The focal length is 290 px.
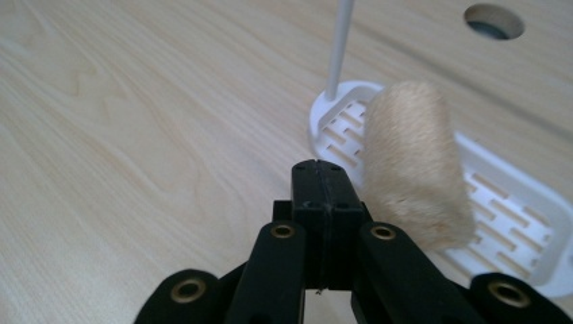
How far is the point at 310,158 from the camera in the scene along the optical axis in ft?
0.62

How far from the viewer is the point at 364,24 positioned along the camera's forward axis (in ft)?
0.82

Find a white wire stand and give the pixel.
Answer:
(520, 230)

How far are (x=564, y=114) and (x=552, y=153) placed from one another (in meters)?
0.04

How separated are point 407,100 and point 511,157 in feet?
0.33

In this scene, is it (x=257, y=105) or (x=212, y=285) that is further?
(x=257, y=105)

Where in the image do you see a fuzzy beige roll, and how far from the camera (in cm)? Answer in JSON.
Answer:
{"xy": [414, 168], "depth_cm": 12.8}

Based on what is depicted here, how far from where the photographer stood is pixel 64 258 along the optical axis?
0.532 ft

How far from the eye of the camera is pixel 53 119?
208mm

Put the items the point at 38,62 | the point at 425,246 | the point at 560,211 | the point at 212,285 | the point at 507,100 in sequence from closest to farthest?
the point at 212,285 → the point at 425,246 → the point at 560,211 → the point at 507,100 → the point at 38,62

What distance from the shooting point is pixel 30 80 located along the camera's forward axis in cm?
22.5

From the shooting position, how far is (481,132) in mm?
198

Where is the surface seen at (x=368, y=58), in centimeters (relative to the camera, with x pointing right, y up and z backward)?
(6.5, 8.2, -23.2)

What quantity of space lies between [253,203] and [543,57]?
0.25m

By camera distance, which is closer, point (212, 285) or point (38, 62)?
point (212, 285)

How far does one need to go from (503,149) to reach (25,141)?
1.056 feet

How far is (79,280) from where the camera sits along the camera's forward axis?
6.17 inches

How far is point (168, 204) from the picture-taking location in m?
0.18

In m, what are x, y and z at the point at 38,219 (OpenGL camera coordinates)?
(-0.147, -0.034, -0.173)
